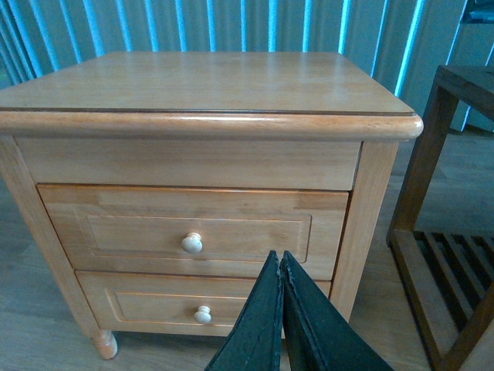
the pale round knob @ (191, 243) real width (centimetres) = 2.4
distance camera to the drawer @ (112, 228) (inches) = 15.2
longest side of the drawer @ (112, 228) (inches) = 14.2
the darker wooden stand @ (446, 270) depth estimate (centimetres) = 66.8
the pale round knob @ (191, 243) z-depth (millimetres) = 369
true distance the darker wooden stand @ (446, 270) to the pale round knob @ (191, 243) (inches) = 23.5
